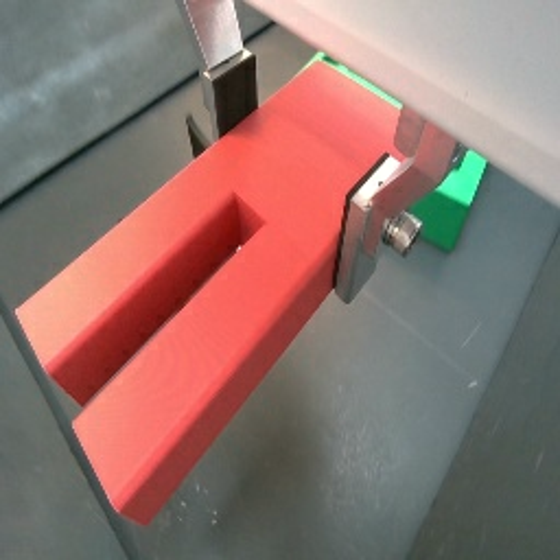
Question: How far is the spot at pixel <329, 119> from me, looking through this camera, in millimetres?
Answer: 157 millimetres

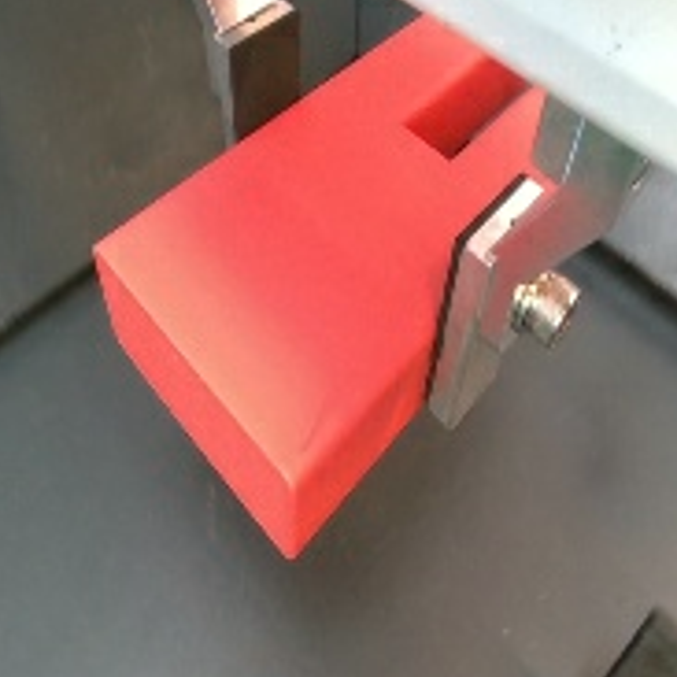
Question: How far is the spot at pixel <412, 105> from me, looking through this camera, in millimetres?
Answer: 176 millimetres

